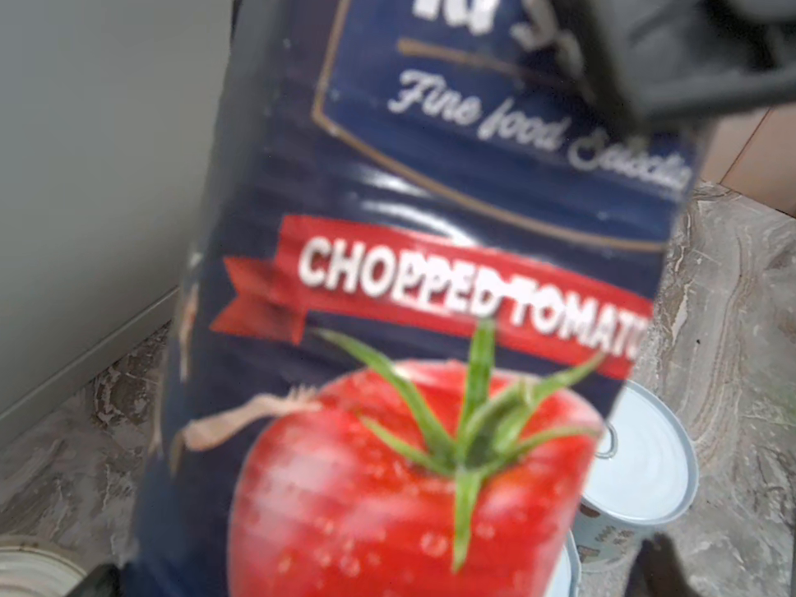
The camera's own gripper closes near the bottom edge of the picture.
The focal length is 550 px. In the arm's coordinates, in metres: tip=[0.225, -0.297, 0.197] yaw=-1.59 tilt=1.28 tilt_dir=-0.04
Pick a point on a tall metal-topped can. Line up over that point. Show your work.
Tall metal-topped can: pixel (426, 263)
Spot straight below the gripper: (369, 591)
Offset right in the picture ≈ 0.000 m
Offset up in the picture ≈ 0.010 m
Picture right, in the arm's axes = (cos(yaw), sin(yaw)) = (cos(-1.59), sin(-1.59)) = (-0.019, -1.000)
Picture up, in the arm's axes = (-sin(yaw), cos(yaw)) = (1.000, -0.019)
Move = offset right × picture right + offset up × picture up = 0.000 × (-0.019, -1.000) + 0.010 × (1.000, -0.019) = (0.010, 0.000) m
Goal = tip + move = (0.225, -0.297) + (0.010, 0.000) = (0.235, -0.297) m
Length of the move = √(0.010² + 0.000²) = 0.010 m
Lined up already (within 0.02 m)? 0.010 < 0.02, so yes
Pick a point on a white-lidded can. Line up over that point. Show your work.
White-lidded can: pixel (640, 489)
Spot straight below the gripper: (369, 591)
Offset right in the picture ≈ 0.137 m
Offset up in the picture ≈ 0.086 m
Picture right, in the arm's axes = (cos(yaw), sin(yaw)) = (cos(-1.59), sin(-1.59)) = (-0.019, -1.000)
Picture up, in the arm's axes = (-sin(yaw), cos(yaw)) = (1.000, -0.019)
Move = offset right × picture right + offset up × picture up = 0.137 × (-0.019, -1.000) + 0.086 × (1.000, -0.019) = (0.083, -0.139) m
Goal = tip + move = (0.225, -0.297) + (0.083, -0.139) = (0.308, -0.436) m
Length of the move = √(0.083² + (-0.139)²) = 0.162 m
Lined up already (within 0.02 m)? 0.162 ≥ 0.02, so no
